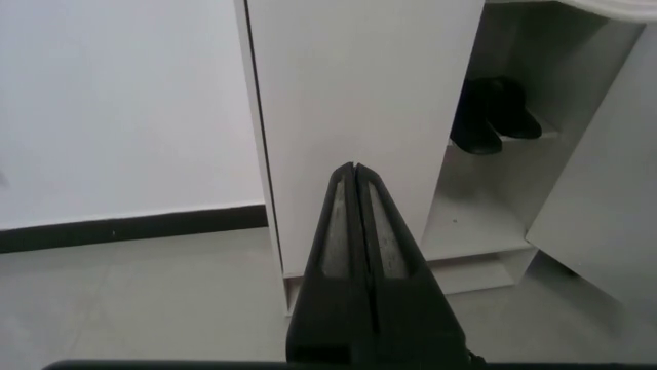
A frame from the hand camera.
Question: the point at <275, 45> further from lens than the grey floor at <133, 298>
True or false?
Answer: false

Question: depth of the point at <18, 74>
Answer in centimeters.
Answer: Estimated at 65.9 cm.

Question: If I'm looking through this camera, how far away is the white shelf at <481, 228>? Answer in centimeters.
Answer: Close to 78.0 cm.

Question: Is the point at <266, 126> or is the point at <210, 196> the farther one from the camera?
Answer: I think the point at <210, 196>.

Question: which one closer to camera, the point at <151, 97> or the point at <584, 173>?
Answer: That's the point at <584, 173>.

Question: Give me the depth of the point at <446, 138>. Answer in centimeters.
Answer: Somewhere near 51.2 cm.

